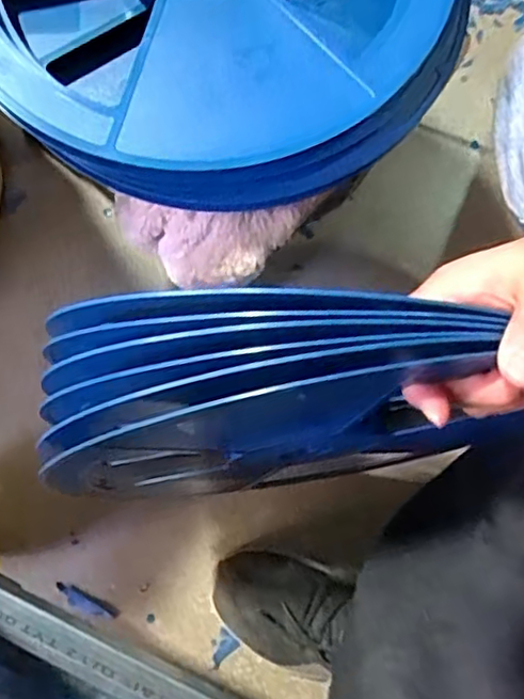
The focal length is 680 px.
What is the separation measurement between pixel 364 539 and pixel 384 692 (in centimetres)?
31.5

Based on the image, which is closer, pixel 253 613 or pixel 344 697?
pixel 344 697

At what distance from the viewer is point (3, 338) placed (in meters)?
0.707

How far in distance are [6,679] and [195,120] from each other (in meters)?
0.406

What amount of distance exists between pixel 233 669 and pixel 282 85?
0.550 metres

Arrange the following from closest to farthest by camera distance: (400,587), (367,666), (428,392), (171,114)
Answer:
(428,392)
(171,114)
(367,666)
(400,587)

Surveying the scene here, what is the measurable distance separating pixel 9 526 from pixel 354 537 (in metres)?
0.343

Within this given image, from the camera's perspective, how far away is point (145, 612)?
0.680m

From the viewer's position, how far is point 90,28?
0.412 meters

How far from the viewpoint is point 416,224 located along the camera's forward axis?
2.602 feet

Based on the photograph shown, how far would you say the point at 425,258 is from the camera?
0.797 m

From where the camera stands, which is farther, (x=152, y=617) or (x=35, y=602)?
(x=152, y=617)

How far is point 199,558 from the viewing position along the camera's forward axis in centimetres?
69.8

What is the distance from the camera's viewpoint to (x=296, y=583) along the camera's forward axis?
651 millimetres

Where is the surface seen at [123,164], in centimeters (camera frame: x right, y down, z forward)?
(-8.0, -10.6, 37.5)

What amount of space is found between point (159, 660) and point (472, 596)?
1.199ft

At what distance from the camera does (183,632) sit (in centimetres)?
68.4

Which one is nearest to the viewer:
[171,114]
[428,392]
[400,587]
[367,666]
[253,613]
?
[428,392]

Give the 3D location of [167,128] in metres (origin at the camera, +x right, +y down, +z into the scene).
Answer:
(-0.054, -0.125, 0.372)

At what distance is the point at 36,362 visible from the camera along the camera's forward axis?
723mm

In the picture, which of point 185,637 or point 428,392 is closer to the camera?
point 428,392

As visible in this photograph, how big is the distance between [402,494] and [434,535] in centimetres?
21.3

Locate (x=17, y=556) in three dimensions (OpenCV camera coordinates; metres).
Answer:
(-0.243, 0.204, 0.665)
